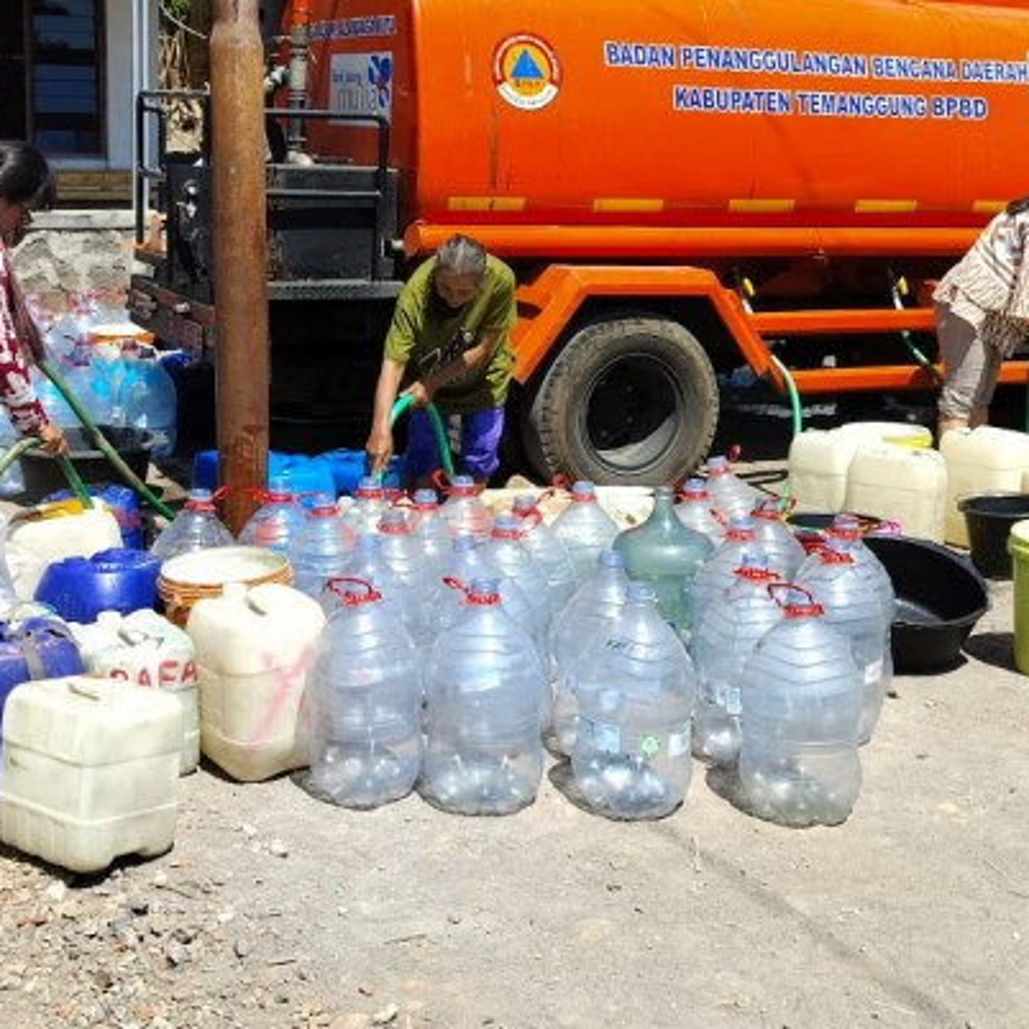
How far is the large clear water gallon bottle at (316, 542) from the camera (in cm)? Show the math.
Edges: (335, 500), (295, 587)
Real span ≈ 31.4 cm
Span in pixels = √((335 − 295)² + (587 − 500)²) = 96 px
Focal length ≈ 1520 px
Depth = focal length × real span / span in pixels = 1520 × 31.4 / 96 = 497.2 cm
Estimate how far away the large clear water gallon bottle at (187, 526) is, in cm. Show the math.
Edges: (152, 550), (229, 529)
Real span ≈ 26.7 cm
Span in pixels = √((229 − 152)² + (550 − 529)²) = 80 px
Depth = focal length × real span / span in pixels = 1520 × 26.7 / 80 = 507.3 cm
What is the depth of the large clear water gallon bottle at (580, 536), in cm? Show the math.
Edges: (571, 484), (609, 549)
Real span ≈ 26.5 cm
Span in pixels = √((609 − 571)² + (549 − 484)²) = 75 px
Depth = focal length × real span / span in pixels = 1520 × 26.5 / 75 = 537.1 cm
